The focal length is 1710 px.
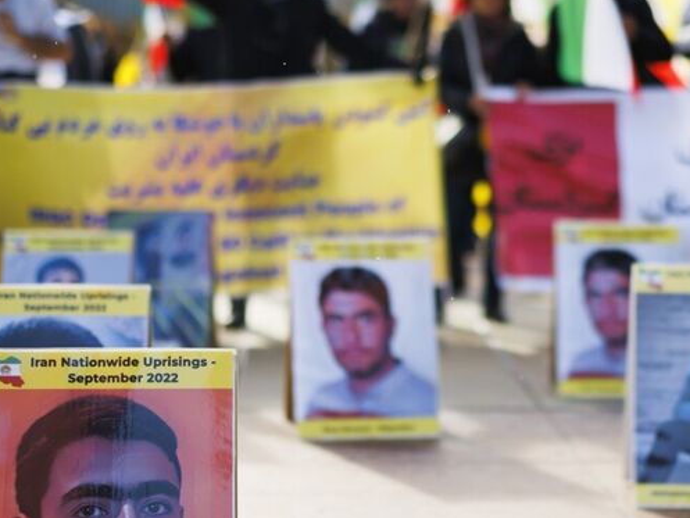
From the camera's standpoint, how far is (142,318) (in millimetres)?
5734

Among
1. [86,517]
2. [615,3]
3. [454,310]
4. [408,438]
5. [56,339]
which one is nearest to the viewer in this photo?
[86,517]

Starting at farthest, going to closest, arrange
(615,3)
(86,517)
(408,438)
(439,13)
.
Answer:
(439,13) > (615,3) > (408,438) > (86,517)

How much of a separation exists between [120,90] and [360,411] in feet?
12.9

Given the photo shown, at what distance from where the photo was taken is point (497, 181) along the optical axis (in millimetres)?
10585

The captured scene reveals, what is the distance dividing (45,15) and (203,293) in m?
2.61

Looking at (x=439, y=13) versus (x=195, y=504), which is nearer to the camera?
(x=195, y=504)

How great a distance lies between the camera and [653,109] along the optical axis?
34.6ft

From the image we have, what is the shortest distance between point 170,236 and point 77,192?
5.08 ft

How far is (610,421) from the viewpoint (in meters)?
7.76

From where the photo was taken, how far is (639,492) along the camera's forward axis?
20.2 ft

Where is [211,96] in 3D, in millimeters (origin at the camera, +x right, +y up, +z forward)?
(-821, 1006, 10687)

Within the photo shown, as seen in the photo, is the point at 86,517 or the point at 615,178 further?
the point at 615,178

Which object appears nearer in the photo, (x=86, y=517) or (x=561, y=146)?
(x=86, y=517)

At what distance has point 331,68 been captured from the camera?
18.2 metres

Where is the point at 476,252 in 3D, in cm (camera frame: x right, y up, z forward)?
(109, 6, 1410)

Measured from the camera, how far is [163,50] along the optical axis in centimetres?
1600

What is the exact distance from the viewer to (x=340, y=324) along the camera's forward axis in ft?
24.8

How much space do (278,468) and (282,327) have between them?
4.10 m

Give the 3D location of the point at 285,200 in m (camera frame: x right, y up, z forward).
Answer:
(-0.37, 0.36, 10.67)

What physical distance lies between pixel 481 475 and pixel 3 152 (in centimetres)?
483

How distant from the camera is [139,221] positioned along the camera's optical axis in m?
9.21

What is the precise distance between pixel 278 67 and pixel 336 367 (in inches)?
144
